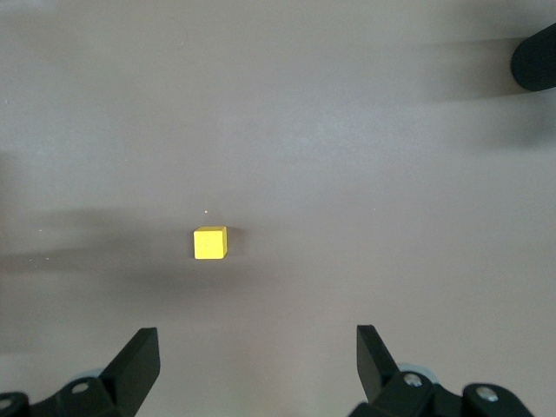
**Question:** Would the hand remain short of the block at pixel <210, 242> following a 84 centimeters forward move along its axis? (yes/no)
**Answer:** No.

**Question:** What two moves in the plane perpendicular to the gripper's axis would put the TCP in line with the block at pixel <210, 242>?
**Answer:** Left: 0.102 meters; down: 0.042 meters.

